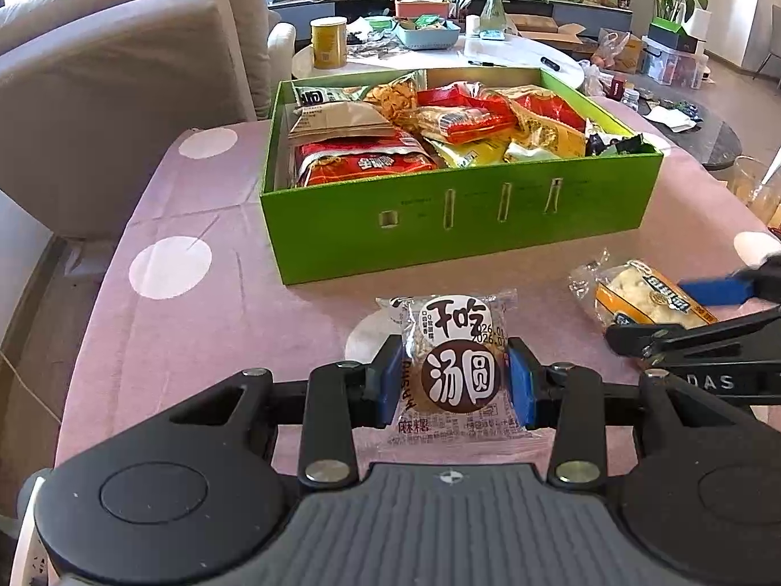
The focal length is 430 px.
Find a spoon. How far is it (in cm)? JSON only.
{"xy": [779, 158], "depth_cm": 45.9}
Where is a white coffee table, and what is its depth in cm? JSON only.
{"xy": [451, 53], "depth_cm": 103.3}
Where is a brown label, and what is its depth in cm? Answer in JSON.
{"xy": [454, 367], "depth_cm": 13.3}
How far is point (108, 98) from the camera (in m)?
0.411
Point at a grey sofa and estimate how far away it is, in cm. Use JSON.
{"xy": [109, 81], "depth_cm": 39.0}
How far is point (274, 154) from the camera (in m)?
0.272
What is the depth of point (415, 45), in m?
1.030
